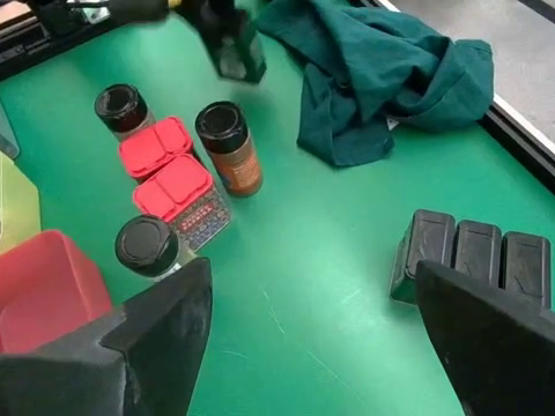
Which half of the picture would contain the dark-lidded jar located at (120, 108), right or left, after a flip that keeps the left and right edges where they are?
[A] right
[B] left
B
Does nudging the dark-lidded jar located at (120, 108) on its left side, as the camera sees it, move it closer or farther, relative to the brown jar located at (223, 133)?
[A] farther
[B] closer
B
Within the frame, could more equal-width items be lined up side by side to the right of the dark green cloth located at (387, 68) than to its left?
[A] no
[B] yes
A
